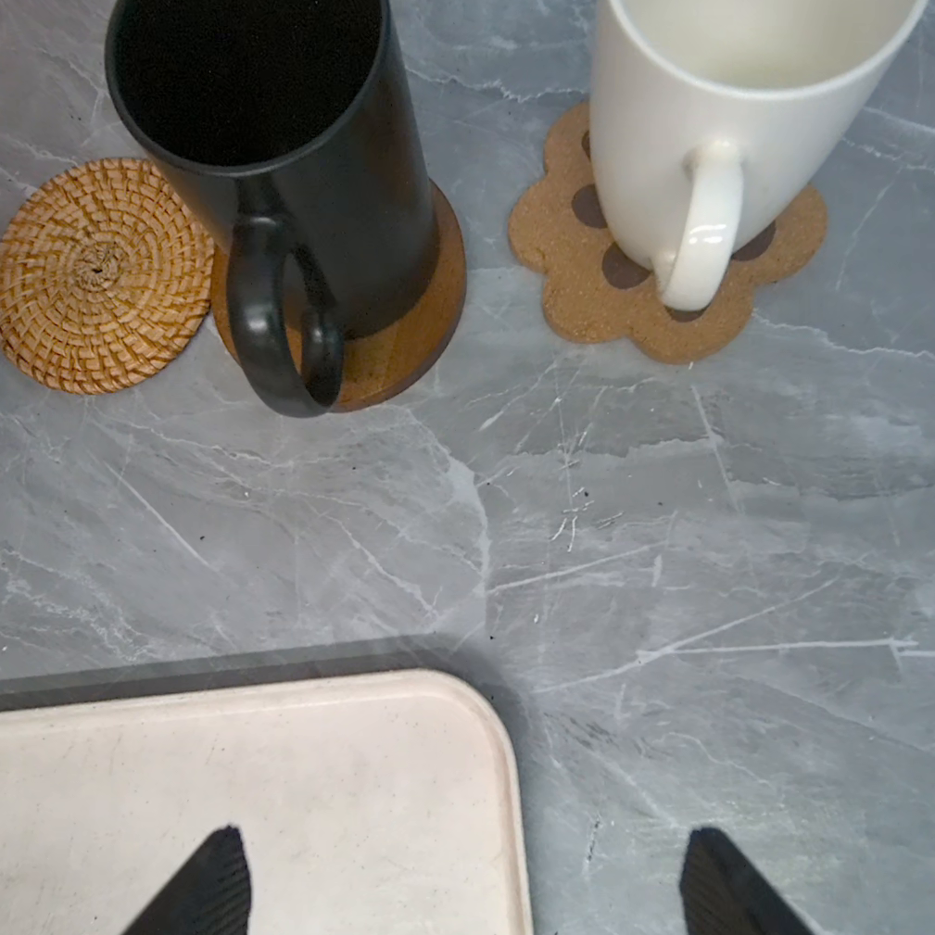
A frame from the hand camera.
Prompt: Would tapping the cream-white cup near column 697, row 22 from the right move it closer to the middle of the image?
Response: yes

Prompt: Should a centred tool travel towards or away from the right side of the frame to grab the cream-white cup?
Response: towards

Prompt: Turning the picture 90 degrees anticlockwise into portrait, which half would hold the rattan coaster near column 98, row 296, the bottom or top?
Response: bottom

